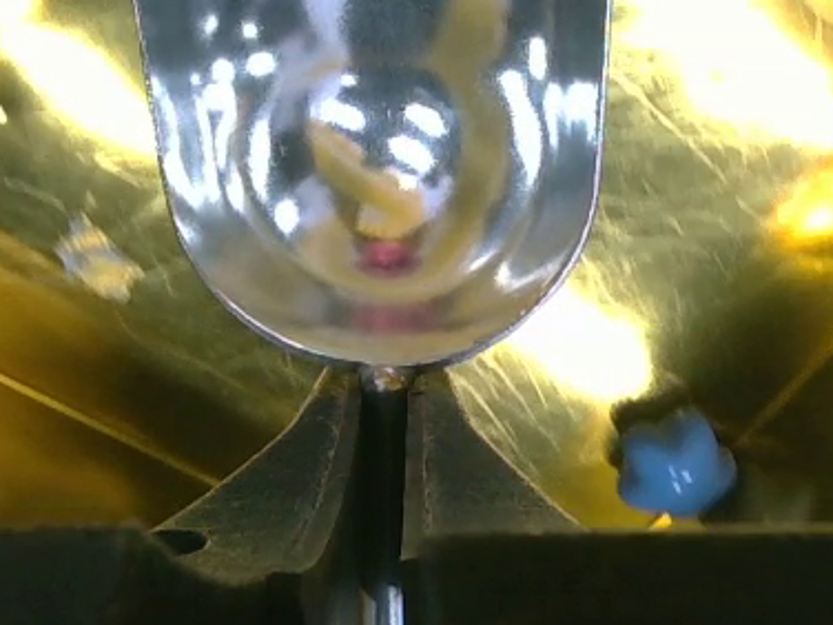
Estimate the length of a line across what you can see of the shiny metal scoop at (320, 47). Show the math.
Physical span ≈ 5.9 cm
Opposite edges: (142, 47), (605, 47)
Span in pixels = 605 − 142 = 463 px
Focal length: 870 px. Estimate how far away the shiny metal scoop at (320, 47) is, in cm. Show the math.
Distance from the camera = focal length × physical span ÷ span in pixels = 870 × 5.9 ÷ 463 = 11.1 cm
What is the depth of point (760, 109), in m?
0.15
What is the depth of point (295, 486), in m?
0.09
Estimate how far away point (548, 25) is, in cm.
11.2
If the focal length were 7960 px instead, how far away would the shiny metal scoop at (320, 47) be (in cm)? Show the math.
Distance from the camera = focal length × physical span ÷ span in pixels = 7960 × 5.9 ÷ 463 = 101.4 cm
